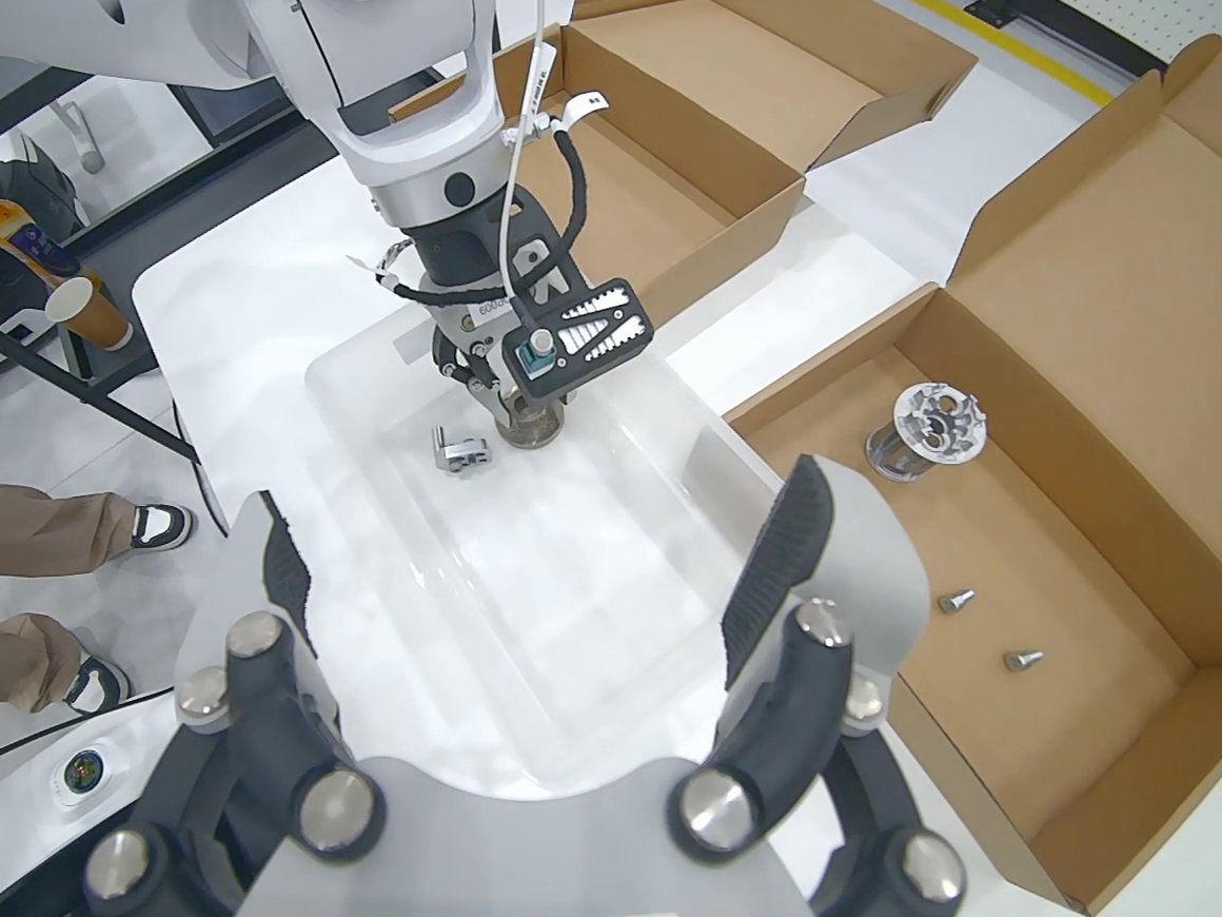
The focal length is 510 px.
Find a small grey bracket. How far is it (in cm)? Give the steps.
Pixel: (455, 457)
Endpoints: (433, 446), (489, 461)
Apparent size = sqrt((489 - 433)^2 + (461 - 446)^2) = 58 px
Real size ≈ 4.4 cm
Depth = focal length * real size / apparent size = 510 * 4.4 / 58 = 38.7 cm
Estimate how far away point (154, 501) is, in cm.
117.3
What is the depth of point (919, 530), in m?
0.34
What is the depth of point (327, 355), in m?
0.33
